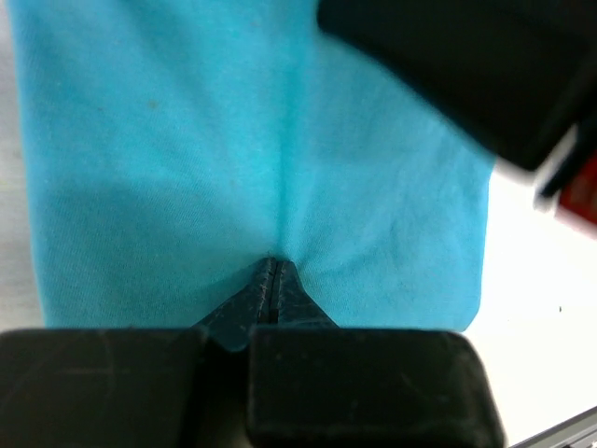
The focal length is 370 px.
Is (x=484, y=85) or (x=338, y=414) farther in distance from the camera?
(x=484, y=85)

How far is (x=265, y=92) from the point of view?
0.401 feet

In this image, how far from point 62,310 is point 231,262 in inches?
2.28

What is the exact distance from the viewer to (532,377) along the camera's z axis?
11.99 inches

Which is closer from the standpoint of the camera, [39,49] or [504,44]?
[504,44]

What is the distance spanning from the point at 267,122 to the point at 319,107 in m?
0.020

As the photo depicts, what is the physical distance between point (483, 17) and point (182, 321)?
0.129 m

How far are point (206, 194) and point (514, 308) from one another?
0.758ft

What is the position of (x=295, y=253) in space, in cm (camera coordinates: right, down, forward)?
(0.2, 1.0, 14.6)

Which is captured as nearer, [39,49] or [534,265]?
[39,49]

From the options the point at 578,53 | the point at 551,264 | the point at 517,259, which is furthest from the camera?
the point at 551,264

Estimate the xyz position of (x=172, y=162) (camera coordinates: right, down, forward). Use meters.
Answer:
(-0.039, -0.021, 0.118)

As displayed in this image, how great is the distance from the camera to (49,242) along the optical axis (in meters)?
0.112

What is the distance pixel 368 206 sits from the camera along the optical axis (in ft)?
0.505

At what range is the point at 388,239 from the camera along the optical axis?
16.4 cm

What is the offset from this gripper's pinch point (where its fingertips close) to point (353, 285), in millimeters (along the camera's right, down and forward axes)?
(32, 9, 12)

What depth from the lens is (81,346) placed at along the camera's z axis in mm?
34

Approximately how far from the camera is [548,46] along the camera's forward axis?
0.221ft

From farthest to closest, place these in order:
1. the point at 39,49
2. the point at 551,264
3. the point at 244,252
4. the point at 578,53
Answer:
the point at 551,264, the point at 244,252, the point at 39,49, the point at 578,53

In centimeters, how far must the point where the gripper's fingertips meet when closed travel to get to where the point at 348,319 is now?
4.2

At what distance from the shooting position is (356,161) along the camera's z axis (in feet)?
0.476

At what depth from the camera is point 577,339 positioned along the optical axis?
12.39 inches

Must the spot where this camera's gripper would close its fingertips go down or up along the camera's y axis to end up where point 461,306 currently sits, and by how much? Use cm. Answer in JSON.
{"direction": "down", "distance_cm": 2.7}

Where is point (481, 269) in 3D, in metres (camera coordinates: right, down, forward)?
(0.104, 0.023, 0.198)

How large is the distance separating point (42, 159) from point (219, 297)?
0.242 feet

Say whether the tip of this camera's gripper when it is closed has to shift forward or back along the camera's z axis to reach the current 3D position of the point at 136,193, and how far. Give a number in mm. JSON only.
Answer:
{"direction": "back", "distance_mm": 32}

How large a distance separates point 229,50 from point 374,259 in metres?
0.103
